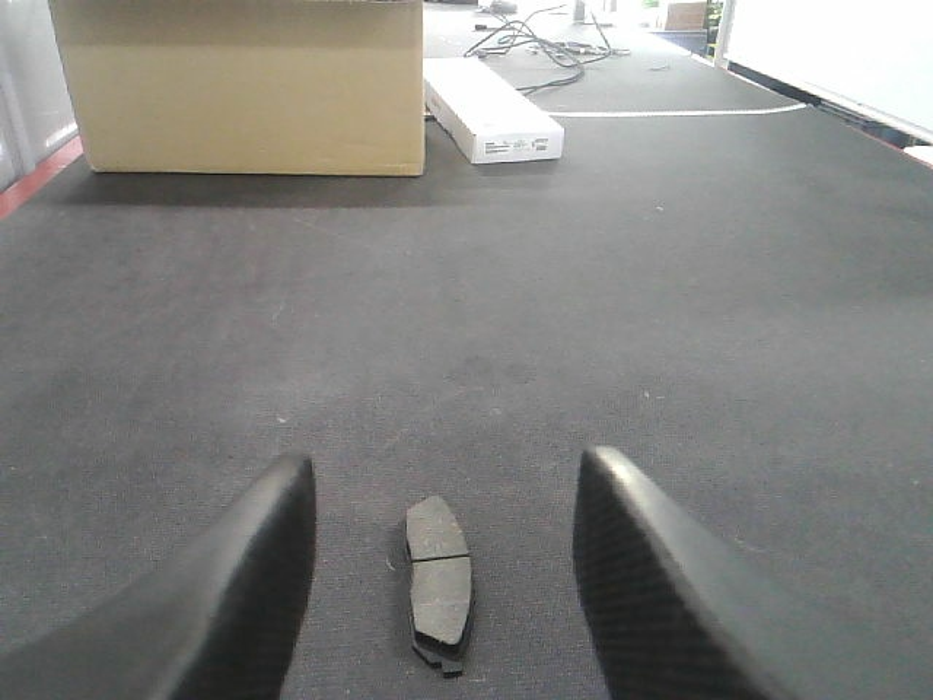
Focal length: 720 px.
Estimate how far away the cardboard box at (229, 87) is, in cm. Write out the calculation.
True size ~ 44.6 cm
Opposite edges: (69, 87), (422, 87)
Size in pixels = 422 - 69 = 353 px
Depth = focal length * true size / size in pixels = 720 * 44.6 / 353 = 91.0 cm
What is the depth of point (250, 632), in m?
0.08
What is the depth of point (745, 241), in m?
0.83
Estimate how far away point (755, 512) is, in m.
0.45
